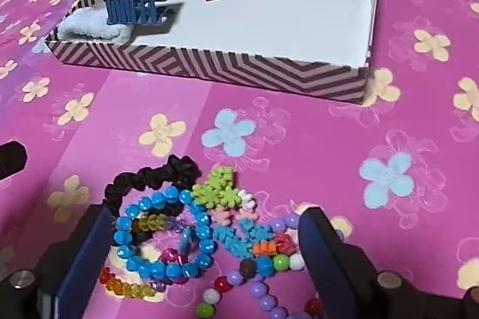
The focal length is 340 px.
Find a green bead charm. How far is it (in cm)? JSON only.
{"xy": [218, 190], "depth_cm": 20.1}
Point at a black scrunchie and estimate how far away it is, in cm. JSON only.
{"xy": [151, 179], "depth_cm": 23.1}
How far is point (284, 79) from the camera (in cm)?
23.7
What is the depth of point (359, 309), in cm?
6.6
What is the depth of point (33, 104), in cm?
34.7
